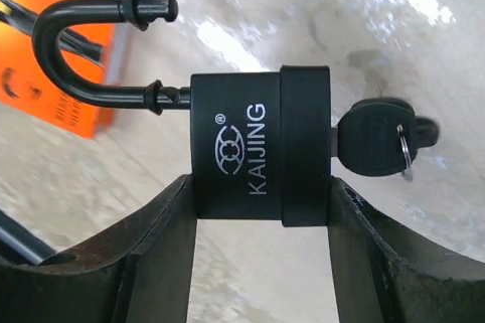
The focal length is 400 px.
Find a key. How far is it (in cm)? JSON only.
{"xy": [374, 132], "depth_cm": 15.5}
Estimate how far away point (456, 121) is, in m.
0.219
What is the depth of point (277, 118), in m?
0.136
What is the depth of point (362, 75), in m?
0.219
